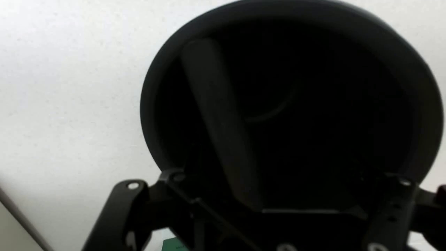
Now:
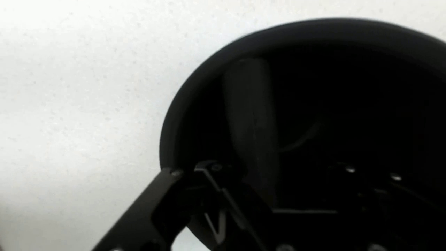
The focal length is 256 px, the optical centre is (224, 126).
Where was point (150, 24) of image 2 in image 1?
[128, 14]
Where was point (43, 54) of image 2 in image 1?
[38, 55]
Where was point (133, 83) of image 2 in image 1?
[123, 71]
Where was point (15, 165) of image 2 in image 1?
[34, 159]
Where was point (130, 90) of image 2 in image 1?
[121, 78]
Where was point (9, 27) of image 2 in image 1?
[3, 35]
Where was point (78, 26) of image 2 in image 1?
[63, 25]
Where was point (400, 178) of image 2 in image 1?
on the gripper
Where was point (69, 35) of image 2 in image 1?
[57, 34]
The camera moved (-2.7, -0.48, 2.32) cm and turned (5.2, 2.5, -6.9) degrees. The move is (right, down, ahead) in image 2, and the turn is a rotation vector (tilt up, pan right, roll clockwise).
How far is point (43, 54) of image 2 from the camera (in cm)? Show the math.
In image 1: (38, 55)
Lens distortion: small
Without the rotation = (38, 55) rotated by (-5.2, -2.5, 6.9) degrees = (34, 55)
Shift in x = 34 - 43 = -9 px, too small to triangulate
Depth ≈ 27.3 cm
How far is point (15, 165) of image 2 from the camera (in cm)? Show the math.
In image 1: (34, 159)
Lens distortion: small
Without the rotation = (34, 159) rotated by (-5.2, -2.5, 6.9) degrees = (9, 159)
Shift in x = 9 - 15 = -6 px, too small to triangulate
Depth ≈ 32.9 cm
